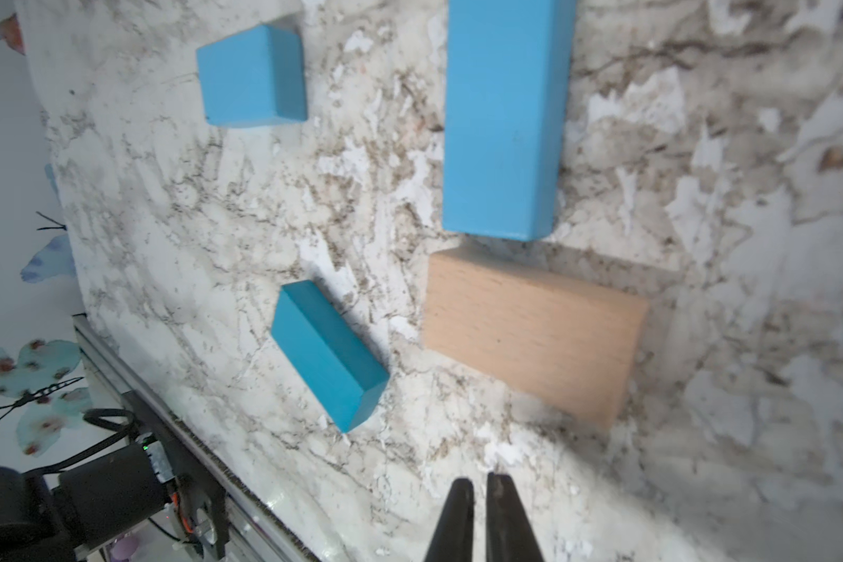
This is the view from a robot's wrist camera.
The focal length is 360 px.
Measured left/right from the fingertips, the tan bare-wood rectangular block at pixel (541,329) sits 1.7cm right.
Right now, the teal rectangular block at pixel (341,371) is 7.5cm from the gripper tips.
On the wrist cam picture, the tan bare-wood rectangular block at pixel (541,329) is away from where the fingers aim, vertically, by 4.1cm up.
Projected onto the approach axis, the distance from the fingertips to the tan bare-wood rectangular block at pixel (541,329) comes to 1.5cm.
